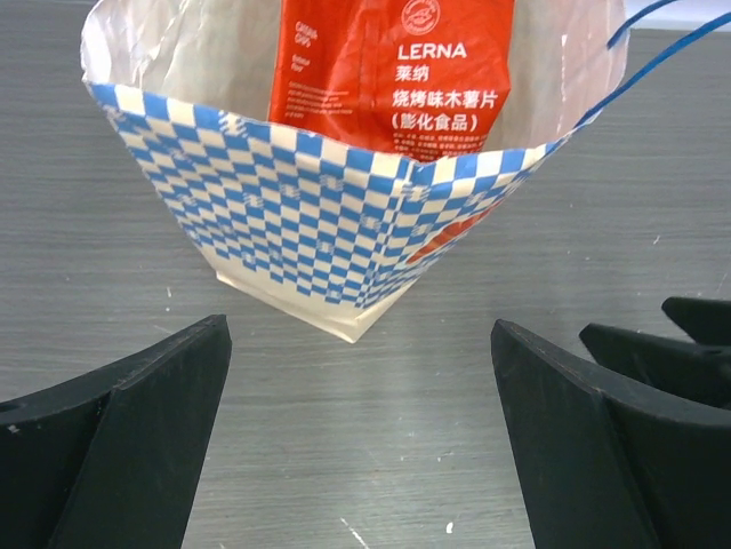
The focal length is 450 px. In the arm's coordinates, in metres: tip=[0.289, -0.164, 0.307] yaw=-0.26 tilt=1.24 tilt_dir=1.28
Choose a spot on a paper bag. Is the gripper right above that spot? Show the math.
Paper bag: pixel (319, 217)
Spot straight below the gripper: (330, 402)
Error right in the picture ≈ -0.016 m
Error up in the picture ≈ 0.083 m
Picture right, in the arm's axes = (cos(yaw), sin(yaw)) = (cos(-0.26), sin(-0.26)) = (0.966, -0.257)
Picture up, in the arm's axes = (-sin(yaw), cos(yaw)) = (0.257, 0.966)
Move = error right × picture right + error up × picture up = -0.016 × (0.966, -0.257) + 0.083 × (0.257, 0.966) = (0.006, 0.084) m
New position = tip + move = (0.289, -0.164) + (0.006, 0.084) = (0.295, -0.080) m
Distance to move = √(0.006² + 0.084²) = 0.084 m
Lined up (within 0.02 m)? 0.084 ≥ 0.02, so no
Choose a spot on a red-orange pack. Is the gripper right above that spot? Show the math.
Red-orange pack: pixel (394, 69)
Spot straight below the gripper: (330, 402)
Error right in the picture ≈ 0.032 m
Error up in the picture ≈ 0.210 m
Picture right, in the arm's axes = (cos(yaw), sin(yaw)) = (cos(-0.26), sin(-0.26)) = (0.966, -0.257)
Picture up, in the arm's axes = (-sin(yaw), cos(yaw)) = (0.257, 0.966)
Move = error right × picture right + error up × picture up = 0.032 × (0.966, -0.257) + 0.210 × (0.257, 0.966) = (0.085, 0.195) m
New position = tip + move = (0.289, -0.164) + (0.085, 0.195) = (0.374, 0.031) m
Distance to move = √(0.085² + 0.195²) = 0.213 m
Lined up (within 0.02 m)? 0.213 ≥ 0.02, so no
